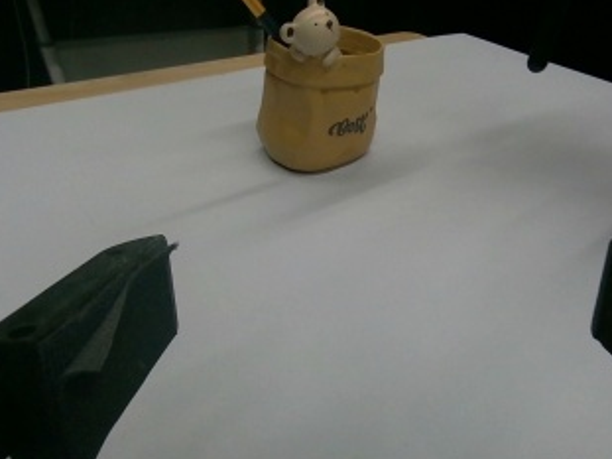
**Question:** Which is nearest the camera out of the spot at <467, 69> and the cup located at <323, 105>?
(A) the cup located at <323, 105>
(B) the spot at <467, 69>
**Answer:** (A) the cup located at <323, 105>

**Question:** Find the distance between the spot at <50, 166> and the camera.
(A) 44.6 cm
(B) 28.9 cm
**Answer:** (B) 28.9 cm

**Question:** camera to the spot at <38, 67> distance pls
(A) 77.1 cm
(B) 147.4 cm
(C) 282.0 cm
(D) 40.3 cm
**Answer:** (B) 147.4 cm

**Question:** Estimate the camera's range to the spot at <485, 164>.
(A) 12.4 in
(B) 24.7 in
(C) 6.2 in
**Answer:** (A) 12.4 in

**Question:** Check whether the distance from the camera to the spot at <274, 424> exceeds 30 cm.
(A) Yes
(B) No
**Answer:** (B) No

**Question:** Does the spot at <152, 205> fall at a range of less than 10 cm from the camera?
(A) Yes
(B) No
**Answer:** (B) No

